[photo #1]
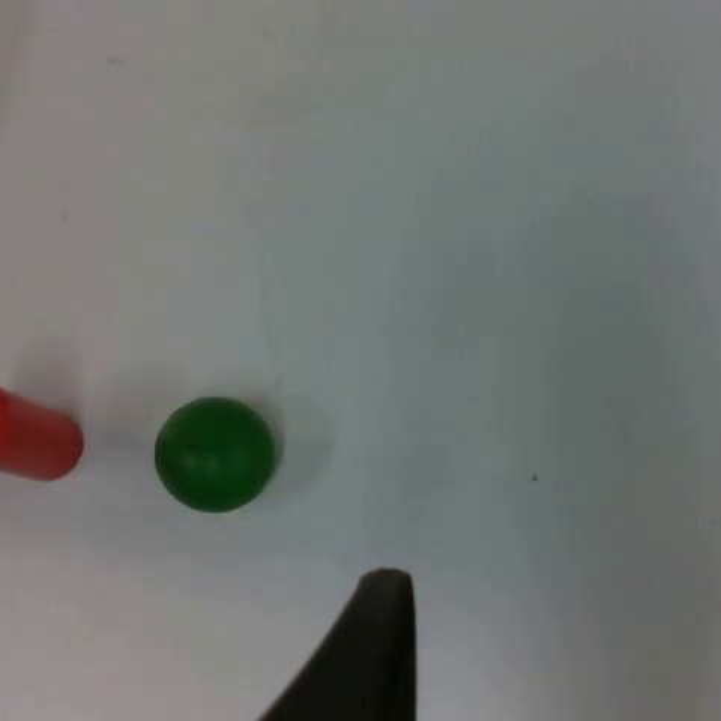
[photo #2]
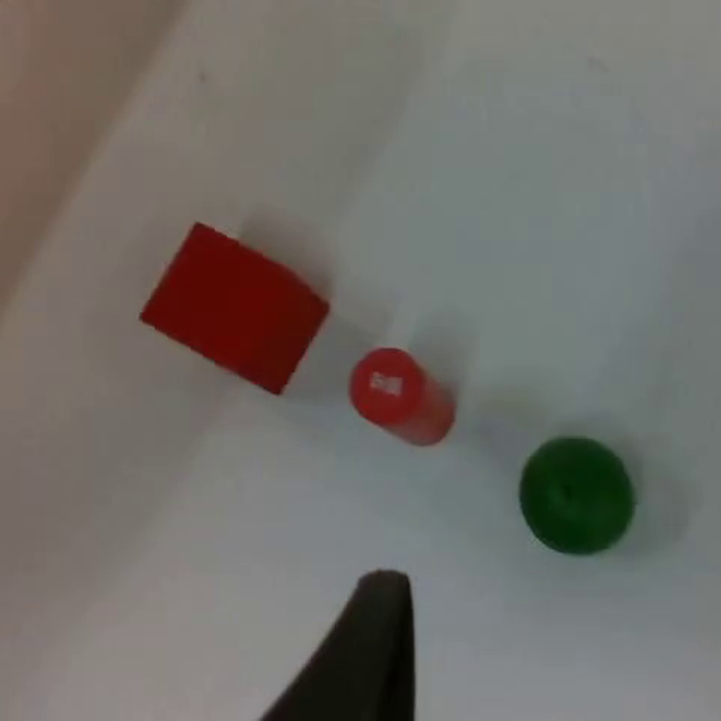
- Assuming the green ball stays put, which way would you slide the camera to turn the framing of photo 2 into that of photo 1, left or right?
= right
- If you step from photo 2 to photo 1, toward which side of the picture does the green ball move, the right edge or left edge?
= left edge
